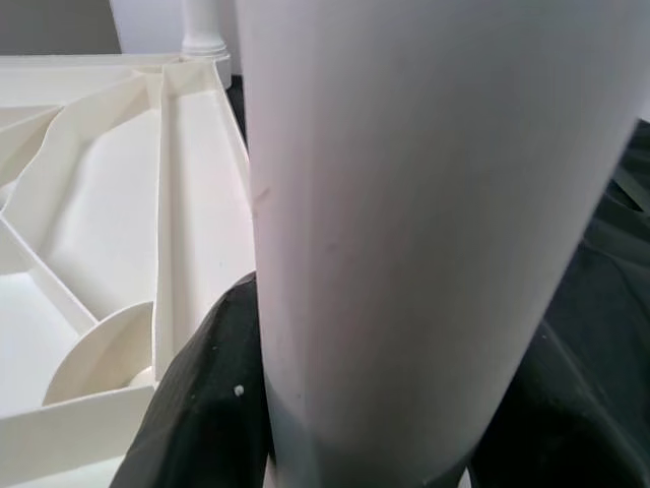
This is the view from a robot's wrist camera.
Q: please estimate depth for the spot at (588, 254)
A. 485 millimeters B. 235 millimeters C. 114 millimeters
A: B
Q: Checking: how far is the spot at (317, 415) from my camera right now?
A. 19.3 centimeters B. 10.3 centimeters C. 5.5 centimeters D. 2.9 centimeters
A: C
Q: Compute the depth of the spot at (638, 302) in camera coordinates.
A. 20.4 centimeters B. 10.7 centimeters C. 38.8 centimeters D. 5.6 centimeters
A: A
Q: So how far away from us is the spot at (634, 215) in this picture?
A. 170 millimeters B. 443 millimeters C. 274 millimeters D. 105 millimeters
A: C
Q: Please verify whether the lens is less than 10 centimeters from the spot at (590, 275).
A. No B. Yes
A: A
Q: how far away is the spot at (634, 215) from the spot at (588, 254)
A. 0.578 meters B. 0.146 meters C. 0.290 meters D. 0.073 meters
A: D
